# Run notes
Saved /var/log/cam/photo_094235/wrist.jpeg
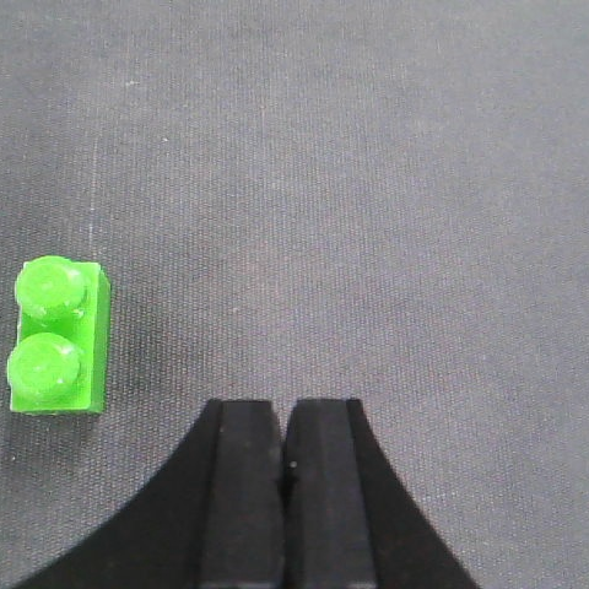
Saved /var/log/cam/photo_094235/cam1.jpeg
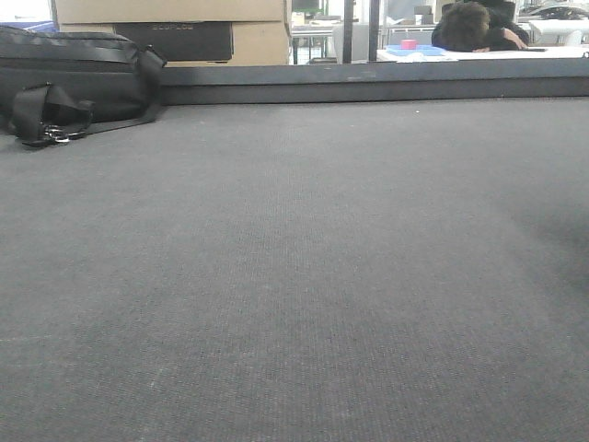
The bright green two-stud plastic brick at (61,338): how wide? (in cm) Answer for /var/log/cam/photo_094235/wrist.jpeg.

4

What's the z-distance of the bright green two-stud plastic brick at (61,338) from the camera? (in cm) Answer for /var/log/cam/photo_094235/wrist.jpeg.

25

